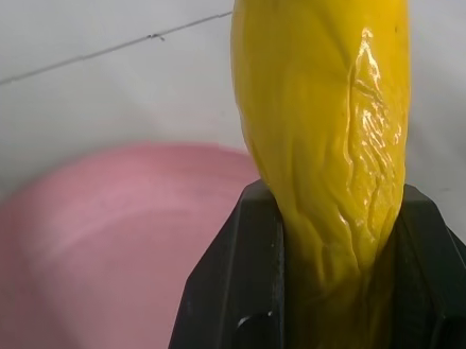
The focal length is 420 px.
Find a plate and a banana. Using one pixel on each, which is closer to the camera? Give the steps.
Plate: at (74, 260), depth: about 17.1 cm
Banana: at (325, 111), depth: about 6.5 cm
Comparison: 6.5 < 17.1
Closer to the camera: banana
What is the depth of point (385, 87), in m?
0.07
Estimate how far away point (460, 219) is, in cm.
27.5
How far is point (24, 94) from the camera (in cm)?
20.7
